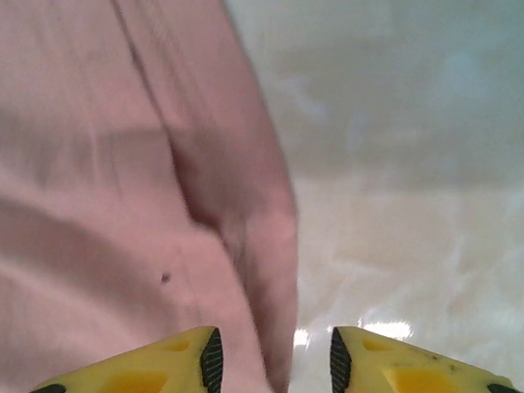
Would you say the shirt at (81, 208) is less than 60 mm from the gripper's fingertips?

no

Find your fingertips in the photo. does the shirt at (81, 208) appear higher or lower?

higher

